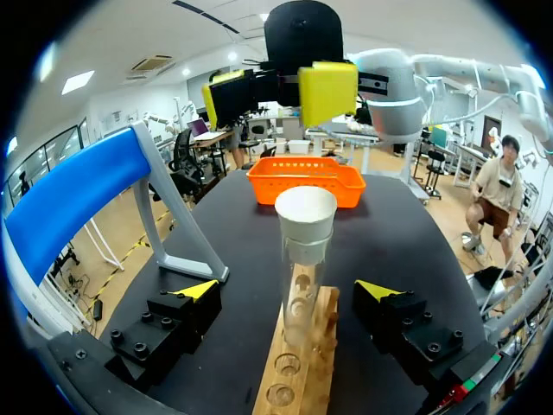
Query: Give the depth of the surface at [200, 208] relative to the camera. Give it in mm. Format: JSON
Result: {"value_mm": 487}
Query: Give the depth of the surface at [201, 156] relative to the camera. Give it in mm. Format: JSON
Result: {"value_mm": 2771}
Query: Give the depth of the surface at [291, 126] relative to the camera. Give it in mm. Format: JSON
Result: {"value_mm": 3428}
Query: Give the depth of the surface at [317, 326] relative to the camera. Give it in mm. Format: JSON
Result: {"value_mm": 205}
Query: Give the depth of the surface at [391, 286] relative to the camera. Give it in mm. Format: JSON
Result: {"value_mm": 255}
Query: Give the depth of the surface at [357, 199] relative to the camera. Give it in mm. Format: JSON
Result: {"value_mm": 434}
